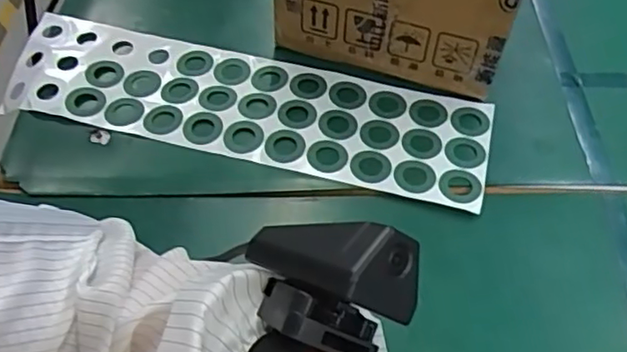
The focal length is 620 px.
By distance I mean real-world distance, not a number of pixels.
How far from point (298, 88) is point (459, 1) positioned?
0.485 feet

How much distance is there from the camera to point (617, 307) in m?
0.425

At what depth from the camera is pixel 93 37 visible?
547mm

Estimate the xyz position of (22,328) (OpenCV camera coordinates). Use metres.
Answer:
(-0.133, 0.070, 0.284)

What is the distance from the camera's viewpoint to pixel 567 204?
0.470 metres

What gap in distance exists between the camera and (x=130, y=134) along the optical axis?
0.487m

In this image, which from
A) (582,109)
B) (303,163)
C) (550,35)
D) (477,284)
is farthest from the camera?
(550,35)

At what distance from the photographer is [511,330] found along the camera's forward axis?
413mm

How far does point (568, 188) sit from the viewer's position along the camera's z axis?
479 mm

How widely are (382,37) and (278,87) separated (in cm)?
9.5

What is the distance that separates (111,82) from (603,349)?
420 mm

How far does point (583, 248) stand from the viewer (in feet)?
1.473

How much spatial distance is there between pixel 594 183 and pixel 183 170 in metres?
0.315

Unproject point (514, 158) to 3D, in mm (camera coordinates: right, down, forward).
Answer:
(159, -14, 494)

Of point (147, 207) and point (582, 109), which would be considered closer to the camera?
point (147, 207)

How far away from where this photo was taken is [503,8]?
454 millimetres

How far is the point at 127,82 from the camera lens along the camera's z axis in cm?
52.1

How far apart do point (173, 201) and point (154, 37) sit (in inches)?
6.78

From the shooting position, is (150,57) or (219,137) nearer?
(219,137)

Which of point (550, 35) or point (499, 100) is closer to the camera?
point (499, 100)

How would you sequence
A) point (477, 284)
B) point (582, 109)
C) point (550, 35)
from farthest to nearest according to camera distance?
point (550, 35) → point (582, 109) → point (477, 284)

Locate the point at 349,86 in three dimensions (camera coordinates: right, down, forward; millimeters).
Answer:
(31, -76, 529)

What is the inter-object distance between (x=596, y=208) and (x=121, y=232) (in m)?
0.342
